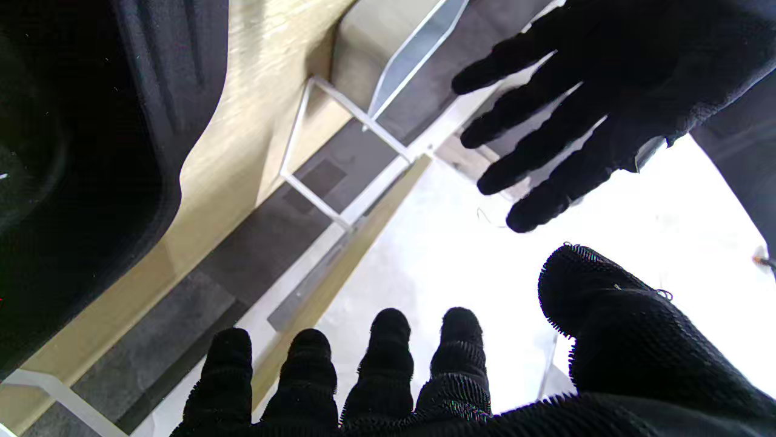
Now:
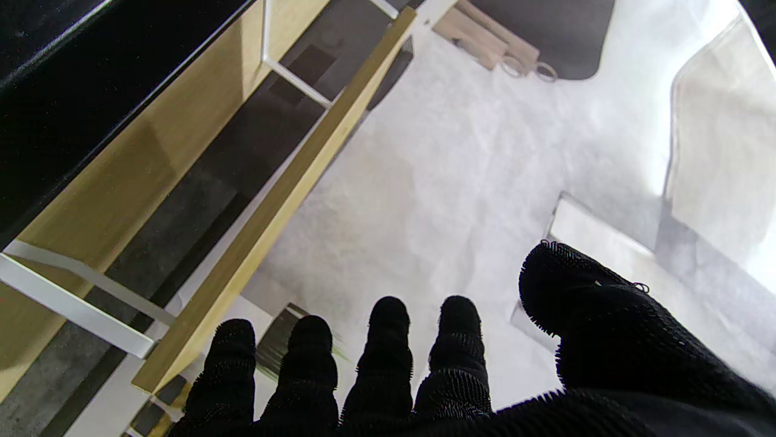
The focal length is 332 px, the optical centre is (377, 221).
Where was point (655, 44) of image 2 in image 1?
[631, 179]
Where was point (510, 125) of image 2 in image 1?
[507, 246]
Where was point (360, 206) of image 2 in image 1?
[359, 321]
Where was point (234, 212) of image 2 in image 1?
[228, 322]
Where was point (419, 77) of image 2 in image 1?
[423, 195]
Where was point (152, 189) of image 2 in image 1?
[148, 295]
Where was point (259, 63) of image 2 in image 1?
[277, 176]
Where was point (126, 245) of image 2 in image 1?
[104, 353]
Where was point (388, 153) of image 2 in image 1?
[391, 267]
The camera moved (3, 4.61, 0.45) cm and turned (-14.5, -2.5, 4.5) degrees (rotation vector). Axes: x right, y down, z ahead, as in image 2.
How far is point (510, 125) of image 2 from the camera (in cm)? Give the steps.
Match in image 1: (507, 246)
Lens distortion: small
Corrected for the turn = (507, 246) rotated by (14.5, 2.5, -4.5) degrees = (525, 150)
Parallax in y = 150 - 125 = 25 px
Pixels from centre = 150 - 221 = -71 px
Depth = (focal length · move down - pixels from centre · move ahead) / parallax = (332 · 4.61 - (-71) · 0.45) / 25 = (1530.52 - (-31.95)) / 25 = 1562.47 / 25 = 62.5 cm
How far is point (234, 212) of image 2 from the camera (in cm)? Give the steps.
Match in image 1: (228, 322)
Lens distortion: small
Corrected for the turn = (228, 322) rotated by (14.5, 2.5, -4.5) degrees = (256, 244)
Parallax in y = 244 - 212 = 32 px
Pixels from centre = 244 - 221 = 23 px
Depth = (focal length · move down - pixels from centre · move ahead) / parallax = (332 · 4.61 - 23 · 0.45) / 32 = (1530.52 - 10.35) / 32 = 1520.17 / 32 = 47.5 cm
